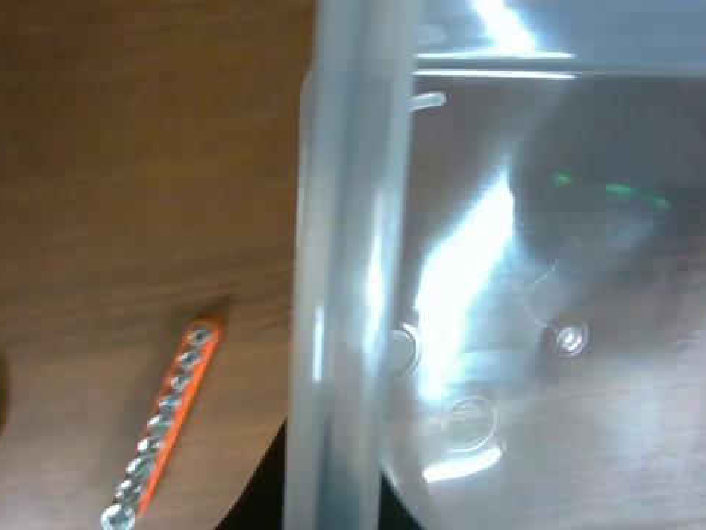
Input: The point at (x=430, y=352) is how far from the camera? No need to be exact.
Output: It's roughly 27 cm from the lens.
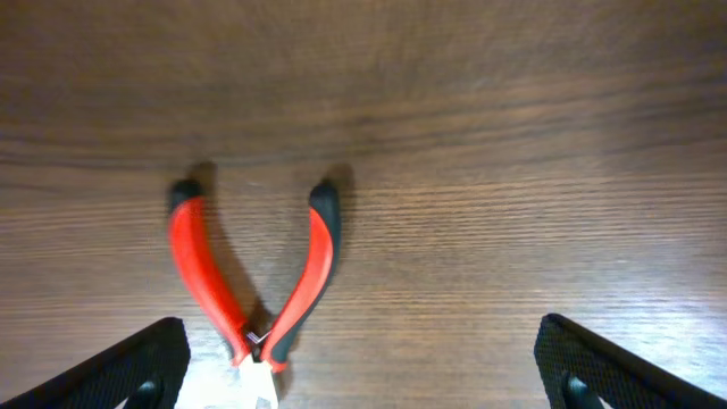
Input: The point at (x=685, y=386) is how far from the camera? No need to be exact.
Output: It's roughly 6 cm from the lens.
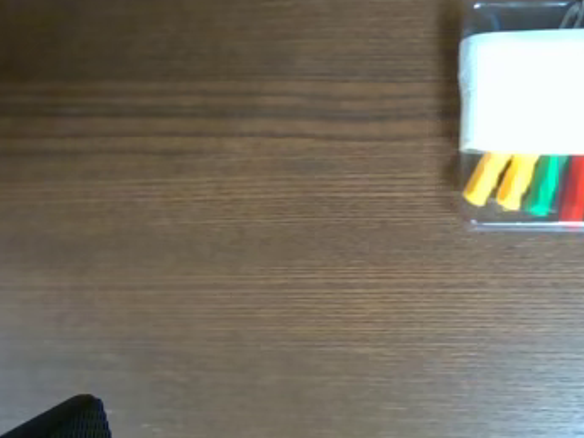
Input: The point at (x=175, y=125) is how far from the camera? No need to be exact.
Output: It's roughly 29 cm from the lens.
